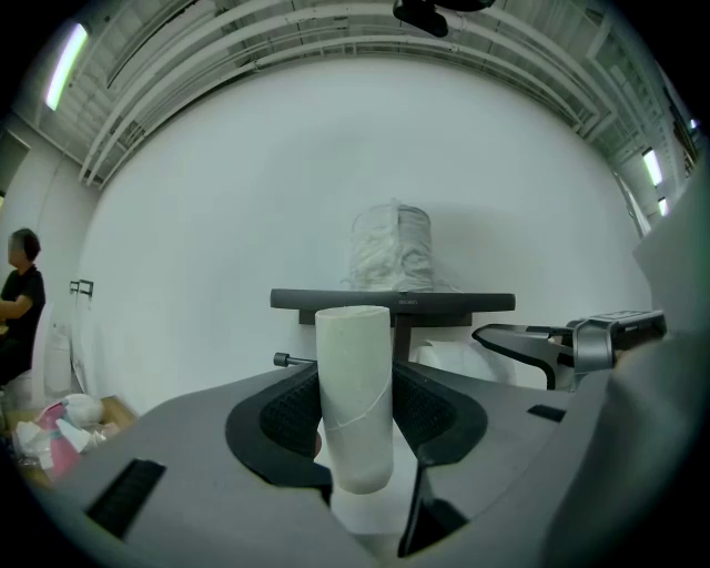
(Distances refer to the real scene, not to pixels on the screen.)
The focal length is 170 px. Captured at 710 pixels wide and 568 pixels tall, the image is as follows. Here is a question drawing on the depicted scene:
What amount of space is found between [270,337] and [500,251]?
1.493ft

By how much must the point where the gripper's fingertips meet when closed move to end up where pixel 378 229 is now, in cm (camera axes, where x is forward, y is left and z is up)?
(6.5, -1.8, 11.2)

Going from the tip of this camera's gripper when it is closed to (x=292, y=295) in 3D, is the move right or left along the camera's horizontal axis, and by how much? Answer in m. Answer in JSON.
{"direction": "left", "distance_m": 0.073}

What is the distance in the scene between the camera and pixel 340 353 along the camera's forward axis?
7.4cm

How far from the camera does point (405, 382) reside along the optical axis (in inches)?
2.91

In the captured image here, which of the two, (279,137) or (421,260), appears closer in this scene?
(421,260)

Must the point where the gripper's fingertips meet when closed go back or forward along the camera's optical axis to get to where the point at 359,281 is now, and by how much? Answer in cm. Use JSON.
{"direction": "forward", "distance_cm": 7.3}

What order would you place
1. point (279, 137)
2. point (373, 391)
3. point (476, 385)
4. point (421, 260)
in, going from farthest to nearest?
point (279, 137) → point (421, 260) → point (373, 391) → point (476, 385)

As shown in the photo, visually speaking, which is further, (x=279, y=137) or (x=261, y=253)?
(x=279, y=137)

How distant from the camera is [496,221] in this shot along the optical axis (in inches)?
10.59

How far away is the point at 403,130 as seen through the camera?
0.320m

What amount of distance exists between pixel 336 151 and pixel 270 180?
16.1 centimetres

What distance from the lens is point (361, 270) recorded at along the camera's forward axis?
18.1 cm

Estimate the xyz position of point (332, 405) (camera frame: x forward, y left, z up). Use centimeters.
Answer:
(7.5, 1.2, -6.3)

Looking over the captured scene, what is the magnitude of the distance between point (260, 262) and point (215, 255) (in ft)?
0.402

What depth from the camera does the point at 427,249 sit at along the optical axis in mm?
179

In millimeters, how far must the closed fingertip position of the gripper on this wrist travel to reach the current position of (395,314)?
73

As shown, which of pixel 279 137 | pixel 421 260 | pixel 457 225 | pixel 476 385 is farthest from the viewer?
pixel 279 137

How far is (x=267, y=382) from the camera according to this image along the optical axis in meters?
0.062

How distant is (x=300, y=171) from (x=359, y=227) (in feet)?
0.808

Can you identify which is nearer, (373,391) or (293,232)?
(373,391)

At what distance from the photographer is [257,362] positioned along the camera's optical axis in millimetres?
258

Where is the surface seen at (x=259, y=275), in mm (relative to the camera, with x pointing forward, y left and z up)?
(281, 174, 13)

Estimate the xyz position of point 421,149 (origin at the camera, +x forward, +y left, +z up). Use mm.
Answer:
(304, -149, 302)

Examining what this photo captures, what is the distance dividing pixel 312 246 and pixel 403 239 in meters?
0.170

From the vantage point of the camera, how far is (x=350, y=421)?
0.072 m

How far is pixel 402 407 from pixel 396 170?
0.374 m
